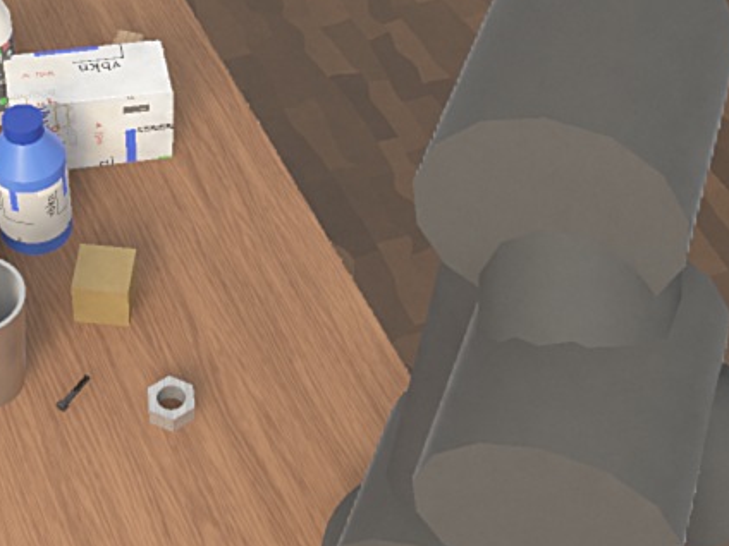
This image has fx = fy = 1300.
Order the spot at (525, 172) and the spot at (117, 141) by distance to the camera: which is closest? spot at (525, 172)
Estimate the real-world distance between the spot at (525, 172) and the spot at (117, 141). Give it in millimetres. 624
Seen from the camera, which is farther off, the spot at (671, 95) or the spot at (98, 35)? spot at (98, 35)
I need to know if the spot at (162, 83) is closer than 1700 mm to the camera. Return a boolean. true
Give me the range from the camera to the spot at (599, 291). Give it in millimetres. 500
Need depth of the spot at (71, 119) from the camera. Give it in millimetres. 1013
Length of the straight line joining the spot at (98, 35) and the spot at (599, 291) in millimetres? 770
